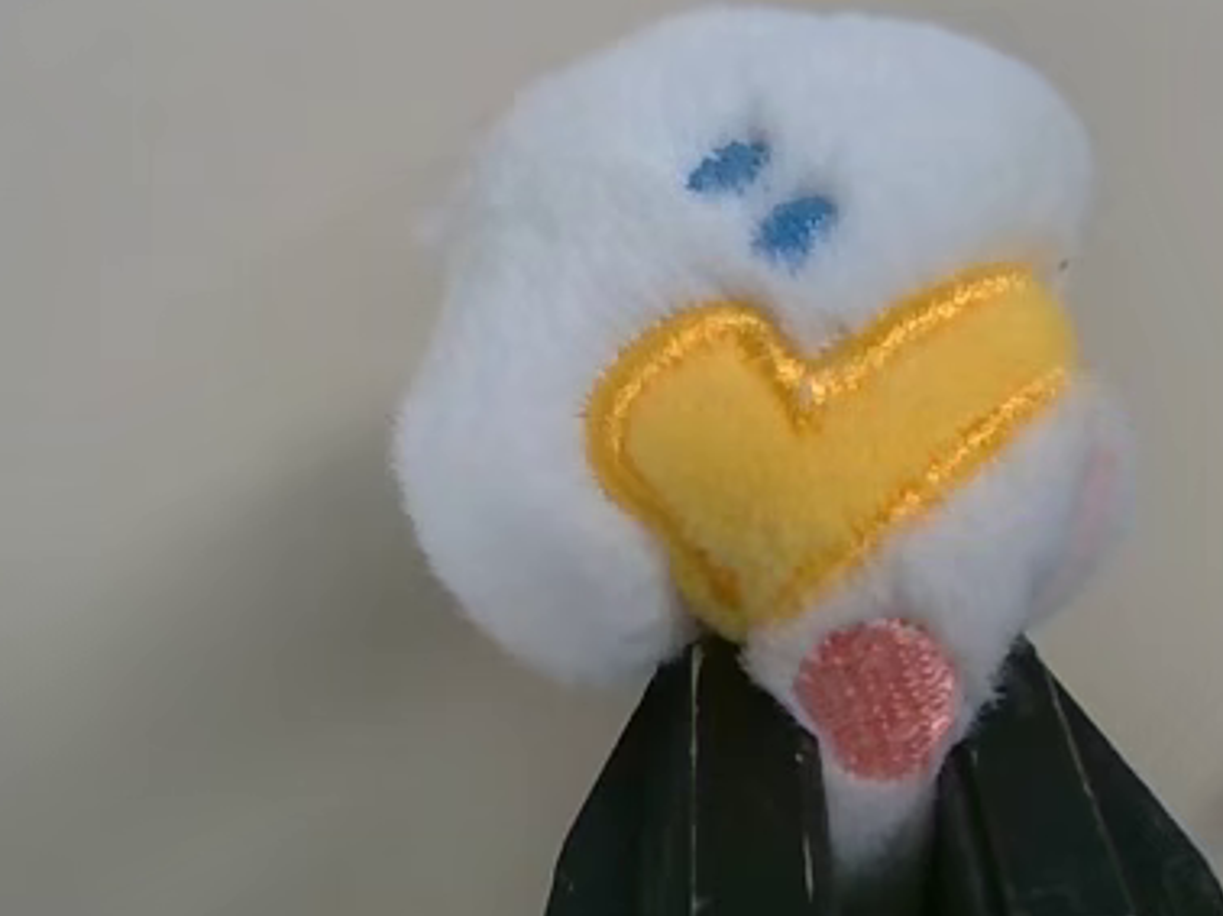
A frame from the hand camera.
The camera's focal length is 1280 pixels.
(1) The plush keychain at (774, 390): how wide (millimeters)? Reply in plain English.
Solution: To fit around the plush keychain at (774, 390), the fingers should spread 47 millimeters.
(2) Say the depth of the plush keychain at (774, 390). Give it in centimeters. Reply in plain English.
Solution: From where the picture was taken, the plush keychain at (774, 390) is about 7.4 centimeters away.
